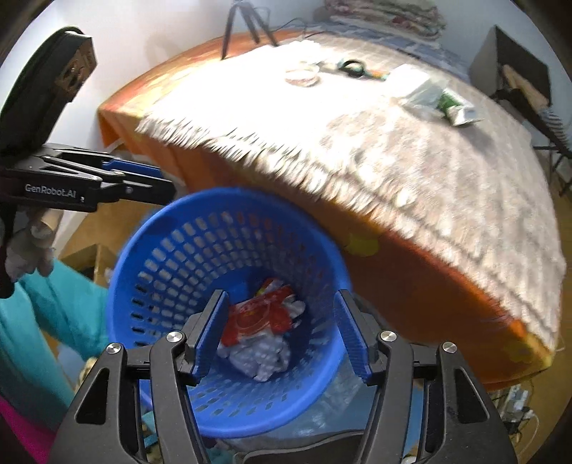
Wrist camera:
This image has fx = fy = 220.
- The point at (307, 102) is it farther from camera than the point at (338, 55)?
- No.
- Camera distance of the point at (178, 123)? Answer in a sentence.
- The image puts the point at (178, 123) at a depth of 227 mm.
- How far is the point at (322, 243) from where the picture was taken? Answer in a sentence.
- The point at (322, 243) lies at roughly 191 mm from the camera.
- Let me check the distance from the point at (307, 102) to the point at (178, 123). Answer in a sentence.
- distance from the point at (307, 102) to the point at (178, 123) is roughly 158 mm
- Tell me how far into the scene the point at (343, 63) sits, measured from the camera. Answer in a sentence.
- The distance from the camera to the point at (343, 63) is 247 mm.
- What's the distance to the point at (262, 306) from the camera position? Answer in a sentence.
- The distance between the lens and the point at (262, 306) is 372 mm.
- What distance separates the point at (396, 298) from the camera? Answer in a sentence.
- The point at (396, 298) has a depth from the camera of 199 mm.
